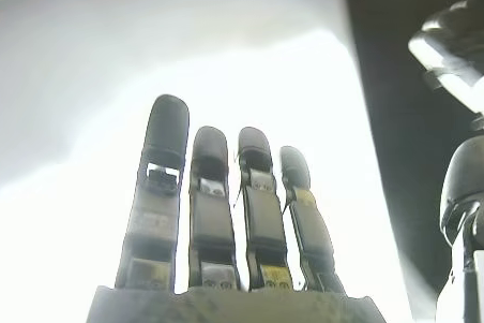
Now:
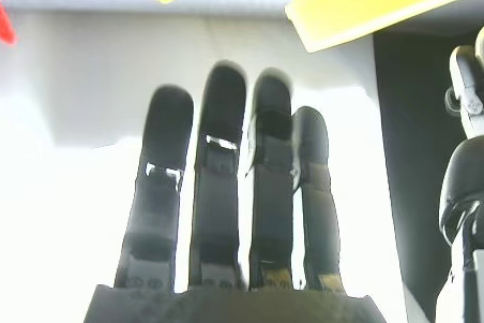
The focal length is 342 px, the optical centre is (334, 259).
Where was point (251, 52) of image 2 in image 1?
[157, 20]
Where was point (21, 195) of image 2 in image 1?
out of view
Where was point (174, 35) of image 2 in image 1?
[34, 28]
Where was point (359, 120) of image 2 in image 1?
[325, 79]
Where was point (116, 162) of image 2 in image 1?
[16, 227]
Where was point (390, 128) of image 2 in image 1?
[366, 77]
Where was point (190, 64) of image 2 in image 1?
[72, 66]
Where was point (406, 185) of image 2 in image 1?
[393, 145]
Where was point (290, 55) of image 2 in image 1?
[215, 9]
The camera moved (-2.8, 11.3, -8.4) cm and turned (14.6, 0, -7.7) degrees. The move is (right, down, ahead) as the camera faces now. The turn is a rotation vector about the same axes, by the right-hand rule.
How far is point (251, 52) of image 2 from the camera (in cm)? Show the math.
In image 1: (157, 20)
Lens distortion: too large to triangulate
Depth ≈ 43.0 cm
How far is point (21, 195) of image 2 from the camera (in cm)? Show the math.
In image 1: out of view, so can't triangulate
Depth ≈ 32.9 cm
